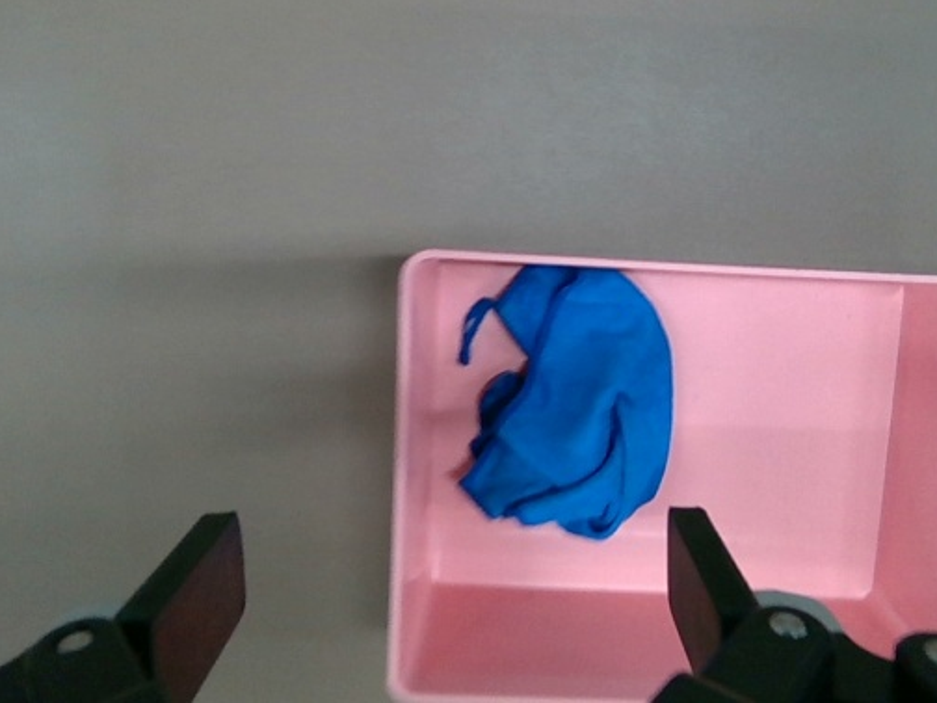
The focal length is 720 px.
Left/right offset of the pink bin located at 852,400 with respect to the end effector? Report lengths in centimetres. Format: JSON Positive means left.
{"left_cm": -24}
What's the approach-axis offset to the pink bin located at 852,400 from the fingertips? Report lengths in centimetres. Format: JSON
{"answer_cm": 30}
